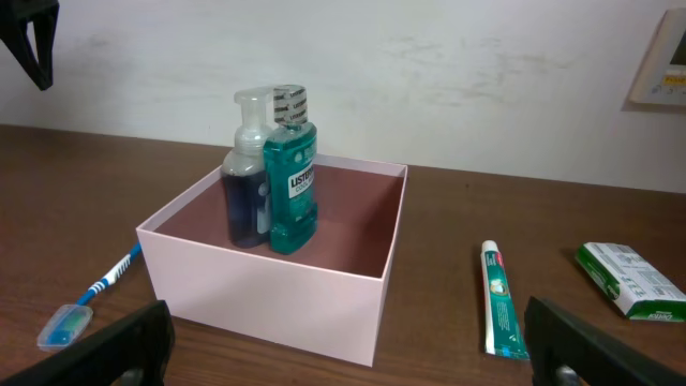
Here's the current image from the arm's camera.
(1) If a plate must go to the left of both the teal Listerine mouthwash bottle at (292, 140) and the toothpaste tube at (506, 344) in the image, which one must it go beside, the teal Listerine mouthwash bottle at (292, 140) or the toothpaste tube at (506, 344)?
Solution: the teal Listerine mouthwash bottle
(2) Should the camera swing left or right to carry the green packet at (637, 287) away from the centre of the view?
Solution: left
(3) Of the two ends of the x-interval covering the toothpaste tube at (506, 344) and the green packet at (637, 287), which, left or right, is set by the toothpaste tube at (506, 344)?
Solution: left
